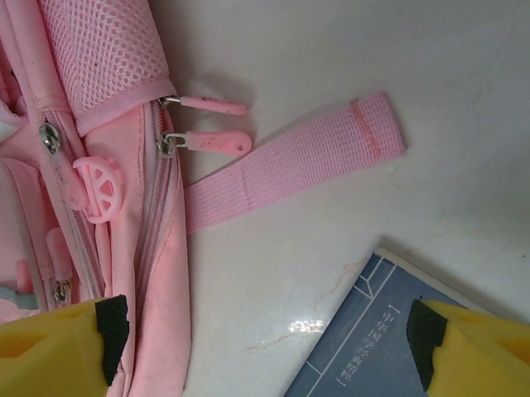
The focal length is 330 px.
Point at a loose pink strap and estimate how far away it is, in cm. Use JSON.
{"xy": [294, 169], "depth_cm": 14.8}
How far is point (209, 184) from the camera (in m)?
0.176
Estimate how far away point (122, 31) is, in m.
0.142
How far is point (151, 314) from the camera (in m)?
0.191
